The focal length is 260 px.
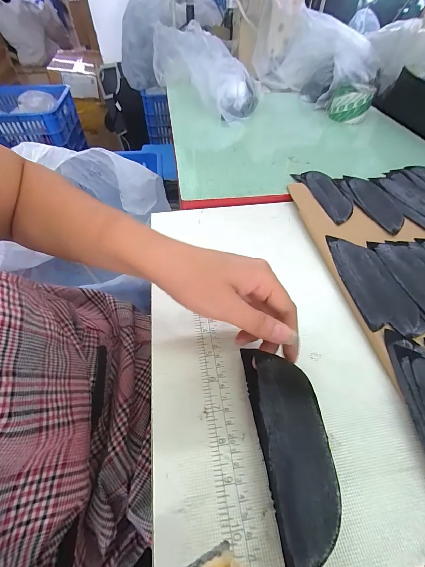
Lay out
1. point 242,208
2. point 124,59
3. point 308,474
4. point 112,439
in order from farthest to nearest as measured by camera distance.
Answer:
1. point 124,59
2. point 242,208
3. point 112,439
4. point 308,474

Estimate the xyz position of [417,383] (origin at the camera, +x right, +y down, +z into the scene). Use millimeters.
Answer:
(179, 87, 230)

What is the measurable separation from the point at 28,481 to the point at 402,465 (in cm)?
28.1

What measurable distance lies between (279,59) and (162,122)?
27.68 inches

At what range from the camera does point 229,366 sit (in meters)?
0.250

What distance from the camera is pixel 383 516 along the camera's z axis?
0.183 metres

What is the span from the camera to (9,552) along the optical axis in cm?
17.6

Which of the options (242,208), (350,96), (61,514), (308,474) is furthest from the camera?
(350,96)

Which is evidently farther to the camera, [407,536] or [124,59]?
[124,59]

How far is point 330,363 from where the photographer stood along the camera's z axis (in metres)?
0.255

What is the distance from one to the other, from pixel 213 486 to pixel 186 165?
985 mm

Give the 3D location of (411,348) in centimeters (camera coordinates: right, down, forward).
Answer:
(18.8, 6.1, 24.8)

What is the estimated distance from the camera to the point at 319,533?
0.522 ft

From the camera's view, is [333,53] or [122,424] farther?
[333,53]

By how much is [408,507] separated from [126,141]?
1994 mm

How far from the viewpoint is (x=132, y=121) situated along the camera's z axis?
1.581 metres

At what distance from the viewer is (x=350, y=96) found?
0.567 m

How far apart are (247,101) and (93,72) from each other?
145.5 cm

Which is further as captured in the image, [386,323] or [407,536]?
[386,323]

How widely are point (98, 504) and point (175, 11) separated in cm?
154.9

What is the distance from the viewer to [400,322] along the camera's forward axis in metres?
0.264

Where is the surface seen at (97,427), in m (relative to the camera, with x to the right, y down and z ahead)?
(-0.125, 0.157, 0.285)

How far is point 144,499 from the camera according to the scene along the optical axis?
257mm
